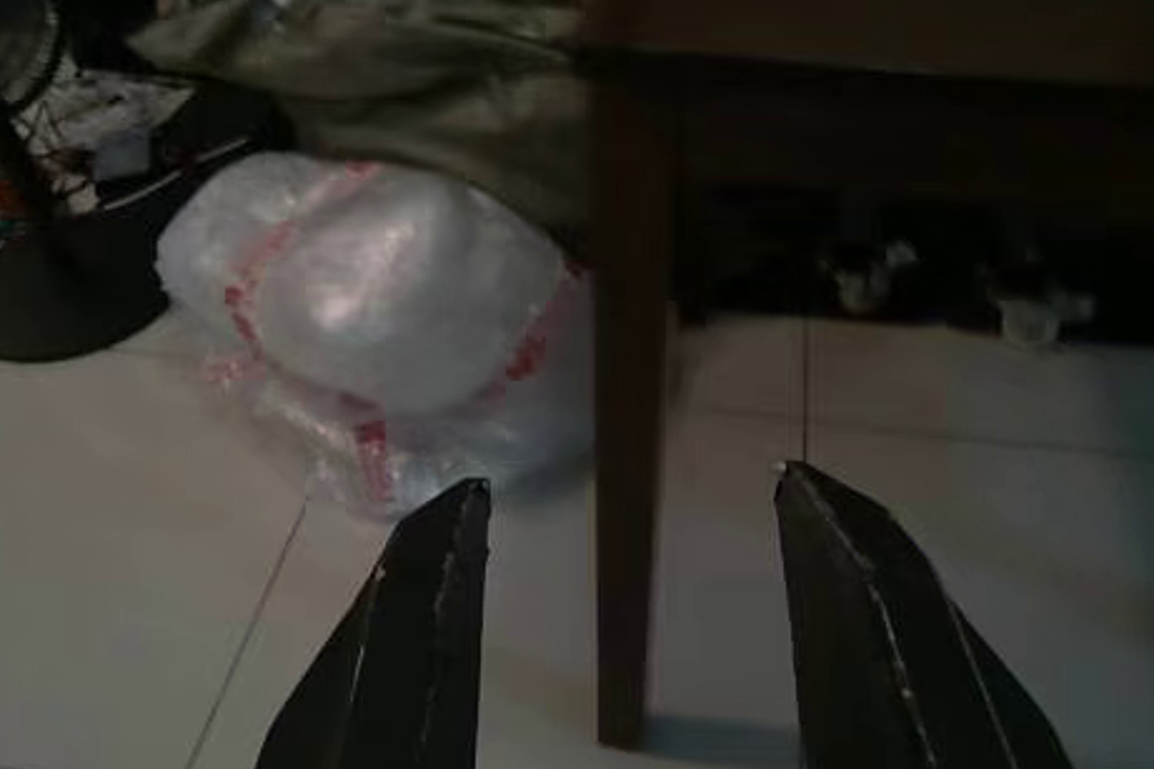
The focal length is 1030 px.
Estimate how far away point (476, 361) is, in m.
0.997
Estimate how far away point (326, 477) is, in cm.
119.2
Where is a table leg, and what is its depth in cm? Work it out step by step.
Position in the image: (642, 392)
Edge pixels: (598, 415), (663, 416)
Size in pixels = √((663 − 598)² + (416 − 415)²) = 65 px
True size ≈ 4.1 cm
Distance from the camera = focal length × true size / size in pixels = 1030 × 4.1 / 65 = 65.0 cm
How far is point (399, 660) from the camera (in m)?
0.079
